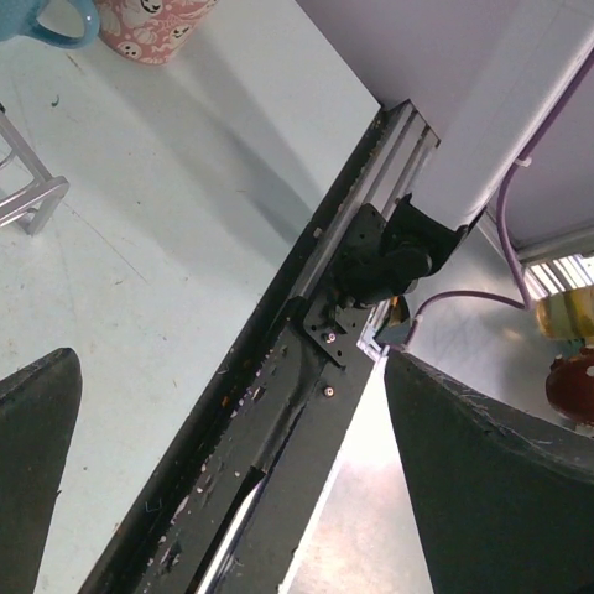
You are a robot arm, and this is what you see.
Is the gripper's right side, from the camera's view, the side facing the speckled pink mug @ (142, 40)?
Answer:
no
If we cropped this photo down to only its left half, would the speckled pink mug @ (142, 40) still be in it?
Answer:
yes
